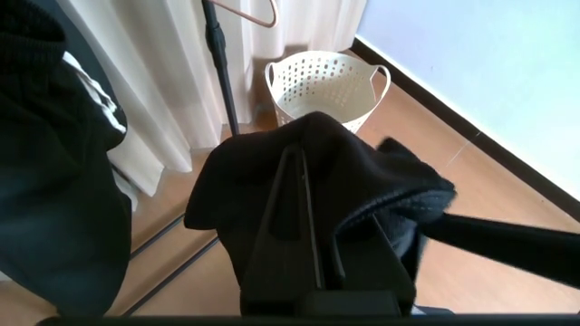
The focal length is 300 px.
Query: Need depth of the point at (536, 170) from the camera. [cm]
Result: ~125.3 cm
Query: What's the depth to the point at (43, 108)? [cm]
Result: ~31.6 cm
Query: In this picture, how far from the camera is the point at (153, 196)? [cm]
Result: ~119.4 cm
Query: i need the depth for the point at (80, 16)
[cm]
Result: ~55.0 cm
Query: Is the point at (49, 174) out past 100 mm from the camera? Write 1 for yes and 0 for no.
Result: 1
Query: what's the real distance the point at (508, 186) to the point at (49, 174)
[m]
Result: ~1.609 m
